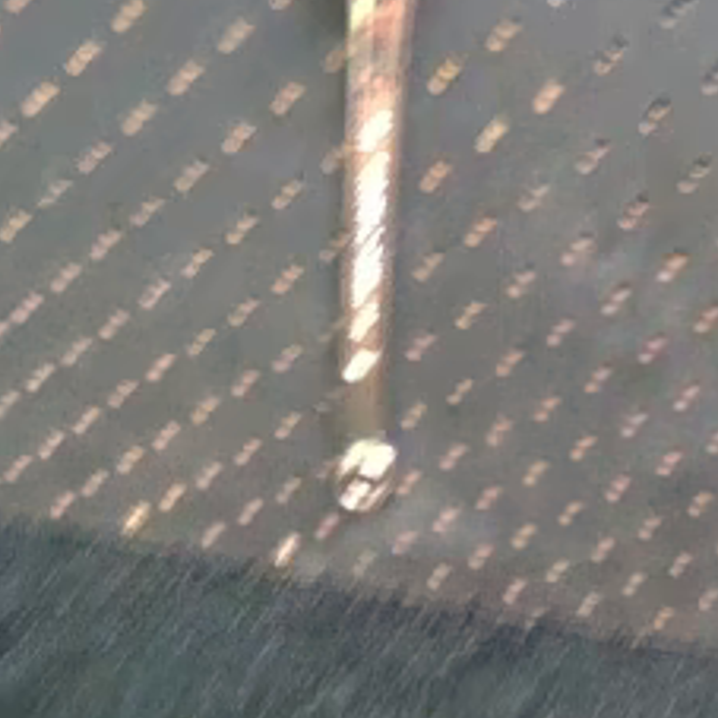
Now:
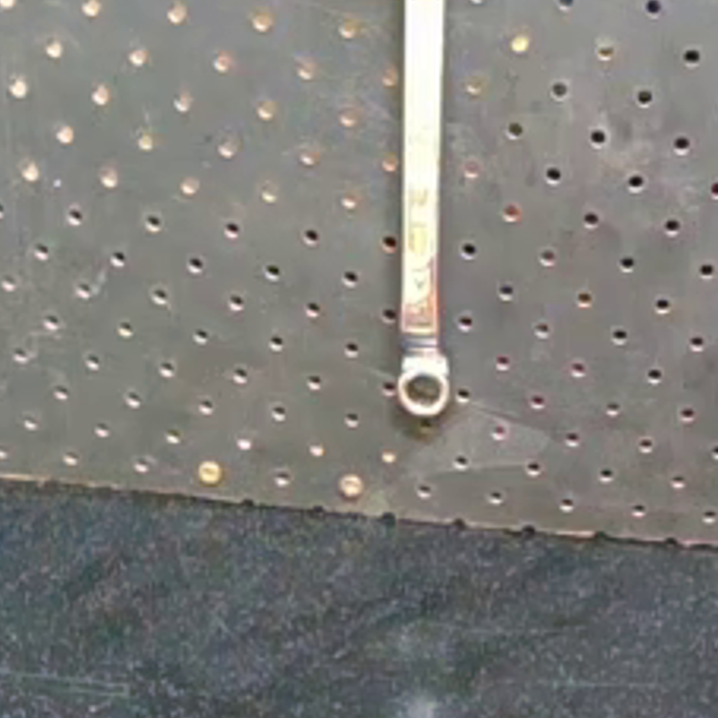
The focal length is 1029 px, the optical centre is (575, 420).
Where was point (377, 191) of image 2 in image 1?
[319, 272]
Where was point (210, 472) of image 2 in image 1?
[132, 522]
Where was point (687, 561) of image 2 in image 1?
[636, 659]
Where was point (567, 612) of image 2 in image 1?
out of view
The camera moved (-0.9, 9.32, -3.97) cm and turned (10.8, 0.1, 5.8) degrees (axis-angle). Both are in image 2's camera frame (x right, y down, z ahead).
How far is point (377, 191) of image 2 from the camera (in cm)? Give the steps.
Same point in image 1: (319, 272)
Lens distortion: small
With the camera's turn undone = (319, 272) rotated by (-10.8, -0.1, -5.8) degrees = (315, 493)
Parallax in y = 493 − 191 = 302 px
Pixels from centre = 493 − 420 = 73 px
Depth = (focal length × move down − pixels from centre × move ahead) ÷ parallax = (1029 × 9.32 − 73 × (-3.97)) ÷ 302 = (9590.28 − (-289.81)) ÷ 302 = 9880.09 ÷ 302 = 32.7 cm
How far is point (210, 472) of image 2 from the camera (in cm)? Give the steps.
Same point in image 1: (132, 522)
Lens distortion: small
With the camera's turn undone = (132, 522) rotated by (-10.8, -0.1, -5.8) degrees = (134, 771)
Parallax in y = 771 − 472 = 299 px
Pixels from centre = 771 − 420 = 351 px
Depth = (focal length × move down − pixels from centre × move ahead) ÷ parallax = (1029 × 9.32 − 351 × (-3.97)) ÷ 299 = (9590.28 − (-1393.47)) ÷ 299 = 10983.75 ÷ 299 = 36.7 cm
